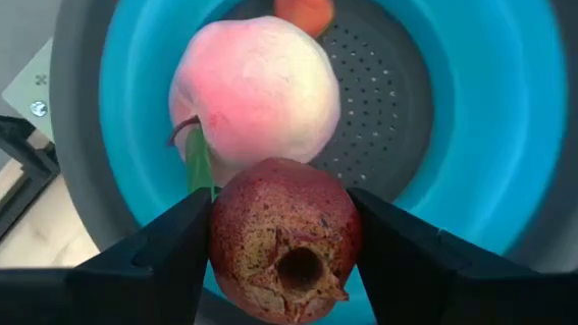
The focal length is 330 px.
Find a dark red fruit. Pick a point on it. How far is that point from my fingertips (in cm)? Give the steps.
Where the fingertips would meet: pixel (284, 202), depth ~ 11.0 cm
Dark red fruit: pixel (282, 238), depth ~ 8.0 cm
Ahead = object depth - fingertip depth = 8.0 - 11.0 = -3.0 cm
Right of the fingertips ~ -0.3 cm
Down from the fingertips ~ 0.4 cm
Total distance = sqrt(ahead**2 + right**2 + down**2) = sqrt((-3.0)**2 + (-0.3)**2 + 0.4**2) = 3.0 cm
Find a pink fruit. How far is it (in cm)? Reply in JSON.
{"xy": [258, 91], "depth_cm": 12.1}
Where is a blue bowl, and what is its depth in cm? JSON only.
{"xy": [476, 91], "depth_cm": 15.0}
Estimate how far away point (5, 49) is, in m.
0.334
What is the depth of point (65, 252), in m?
0.327
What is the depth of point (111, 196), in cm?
12.4
